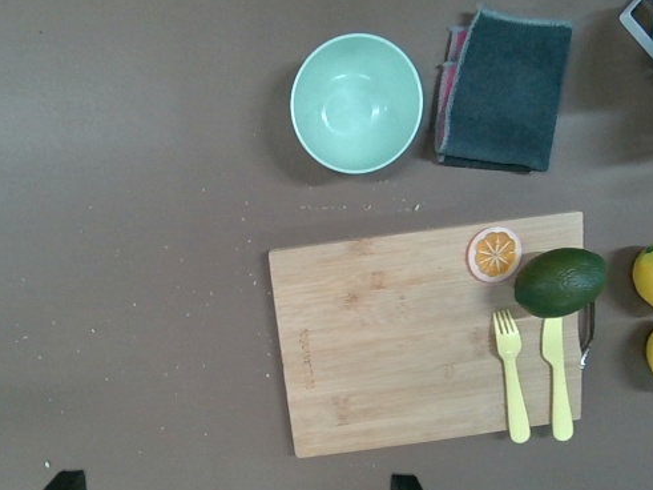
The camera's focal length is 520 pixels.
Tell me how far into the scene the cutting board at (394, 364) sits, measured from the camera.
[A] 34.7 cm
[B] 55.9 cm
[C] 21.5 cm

[B] 55.9 cm

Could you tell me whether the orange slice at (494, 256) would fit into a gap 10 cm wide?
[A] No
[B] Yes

[B] Yes

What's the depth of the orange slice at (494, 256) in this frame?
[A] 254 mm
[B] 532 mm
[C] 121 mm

[B] 532 mm

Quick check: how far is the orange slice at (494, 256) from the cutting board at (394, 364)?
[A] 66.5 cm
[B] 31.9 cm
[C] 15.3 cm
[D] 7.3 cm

[C] 15.3 cm

